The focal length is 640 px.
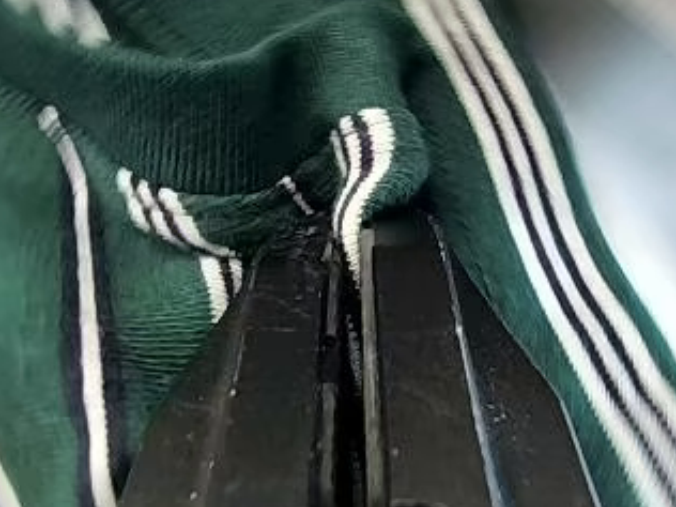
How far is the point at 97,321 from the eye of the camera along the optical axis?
93 mm

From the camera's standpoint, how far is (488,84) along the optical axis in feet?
0.333

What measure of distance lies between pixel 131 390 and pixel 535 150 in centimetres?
6.9

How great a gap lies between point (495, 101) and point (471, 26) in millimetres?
14

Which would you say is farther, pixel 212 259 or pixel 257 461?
pixel 212 259

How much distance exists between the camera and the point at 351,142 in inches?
3.66

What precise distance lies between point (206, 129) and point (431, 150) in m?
0.035

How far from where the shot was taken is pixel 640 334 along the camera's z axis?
0.304 ft

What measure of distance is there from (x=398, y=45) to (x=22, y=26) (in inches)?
2.34

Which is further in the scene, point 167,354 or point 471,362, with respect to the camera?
point 167,354

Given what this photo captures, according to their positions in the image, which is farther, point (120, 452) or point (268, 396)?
point (120, 452)

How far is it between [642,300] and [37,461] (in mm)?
85

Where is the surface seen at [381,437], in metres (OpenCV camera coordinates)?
(0.004, 0.016, 0.058)

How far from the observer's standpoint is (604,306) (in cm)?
9.4

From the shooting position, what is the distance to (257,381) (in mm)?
63

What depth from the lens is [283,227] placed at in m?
0.096

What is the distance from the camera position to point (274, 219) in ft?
0.320

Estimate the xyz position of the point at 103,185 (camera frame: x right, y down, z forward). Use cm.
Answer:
(-3.7, -1.1, 10.0)

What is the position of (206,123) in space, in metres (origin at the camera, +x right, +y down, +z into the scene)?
(-0.020, -0.020, 0.097)

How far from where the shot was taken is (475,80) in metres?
0.102
